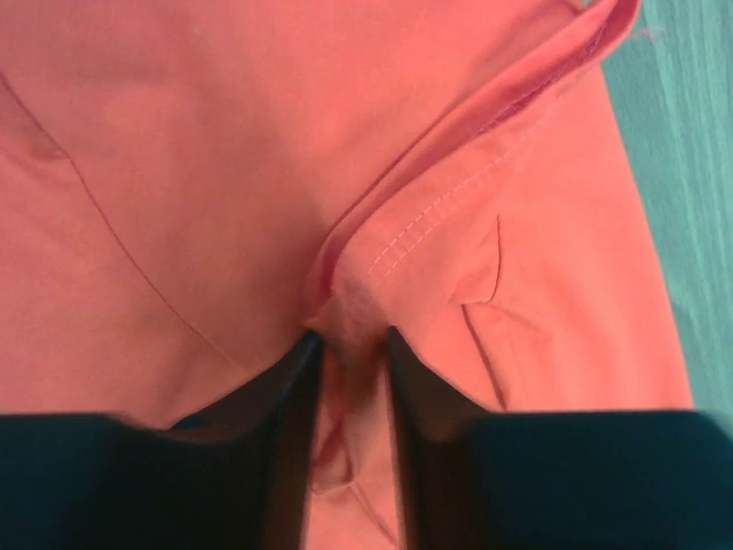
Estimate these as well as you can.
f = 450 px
point (554, 407)/point (246, 401) farther from lens - Point (554, 407)
d(point (550, 107), point (622, 364)) - 126 mm
point (521, 215) observed depth - 168 mm
